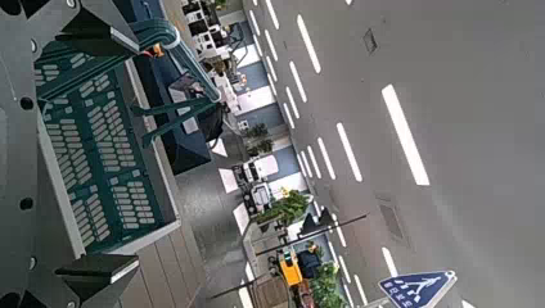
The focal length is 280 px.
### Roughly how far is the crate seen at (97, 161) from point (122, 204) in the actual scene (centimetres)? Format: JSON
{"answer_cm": 7}

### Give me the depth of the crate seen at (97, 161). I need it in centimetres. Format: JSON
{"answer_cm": 38}

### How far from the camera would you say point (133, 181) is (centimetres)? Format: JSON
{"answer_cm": 38}

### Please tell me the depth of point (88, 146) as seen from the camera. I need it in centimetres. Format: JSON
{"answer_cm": 38}

